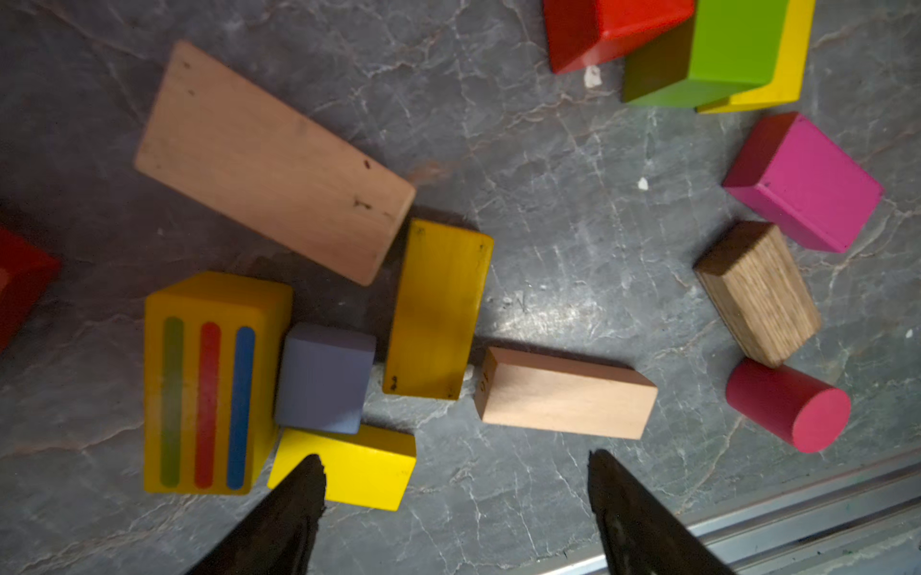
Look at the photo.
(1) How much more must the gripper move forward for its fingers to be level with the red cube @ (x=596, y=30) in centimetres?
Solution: 4.4
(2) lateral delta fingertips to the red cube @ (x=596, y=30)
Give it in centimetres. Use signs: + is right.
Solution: +3.8
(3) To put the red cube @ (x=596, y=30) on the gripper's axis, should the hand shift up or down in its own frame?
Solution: up
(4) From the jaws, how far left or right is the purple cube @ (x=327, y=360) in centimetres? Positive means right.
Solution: -4.3
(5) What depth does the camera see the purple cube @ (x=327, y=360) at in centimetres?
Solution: 10.8
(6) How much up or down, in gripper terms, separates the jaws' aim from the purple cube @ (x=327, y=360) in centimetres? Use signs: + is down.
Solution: -1.8
